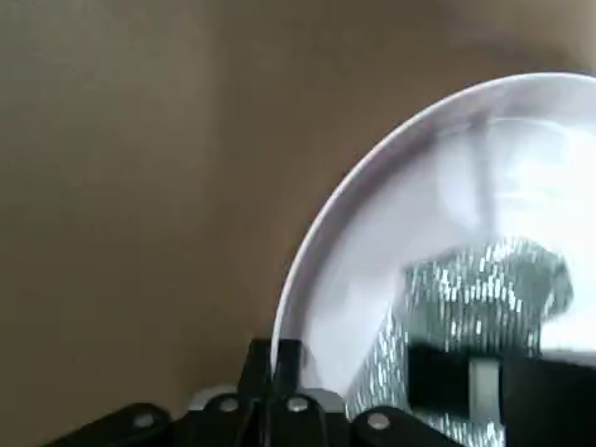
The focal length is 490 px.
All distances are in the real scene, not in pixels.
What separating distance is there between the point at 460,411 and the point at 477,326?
0.029 m

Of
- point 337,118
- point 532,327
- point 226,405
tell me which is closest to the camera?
point 226,405

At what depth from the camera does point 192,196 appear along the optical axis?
0.484ft

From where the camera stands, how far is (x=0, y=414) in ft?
0.485

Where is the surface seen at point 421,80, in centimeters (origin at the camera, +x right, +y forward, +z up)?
(4.0, 15.7, 4.7)

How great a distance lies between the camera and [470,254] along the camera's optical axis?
16.9cm

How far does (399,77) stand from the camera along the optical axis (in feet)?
0.508

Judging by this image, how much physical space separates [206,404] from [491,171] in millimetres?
118

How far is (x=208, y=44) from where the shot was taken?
0.455 feet

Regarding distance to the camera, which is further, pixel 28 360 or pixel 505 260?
pixel 505 260

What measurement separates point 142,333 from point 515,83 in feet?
0.460

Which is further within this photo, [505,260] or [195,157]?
[505,260]

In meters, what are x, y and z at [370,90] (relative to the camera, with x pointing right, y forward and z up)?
(0.023, 0.154, 0.042)

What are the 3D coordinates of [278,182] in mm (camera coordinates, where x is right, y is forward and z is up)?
(-6, 153, 13)

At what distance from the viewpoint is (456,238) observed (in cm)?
16.7

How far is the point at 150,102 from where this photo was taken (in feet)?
0.454

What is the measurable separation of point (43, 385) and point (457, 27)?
171 mm

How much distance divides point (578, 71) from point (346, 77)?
0.089 metres

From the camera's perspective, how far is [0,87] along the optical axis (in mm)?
128

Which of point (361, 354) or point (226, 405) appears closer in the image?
point (226, 405)

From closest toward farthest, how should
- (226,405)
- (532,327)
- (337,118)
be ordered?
(226,405)
(337,118)
(532,327)

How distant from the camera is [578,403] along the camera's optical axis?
0.124 m

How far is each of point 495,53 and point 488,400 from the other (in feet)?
0.372
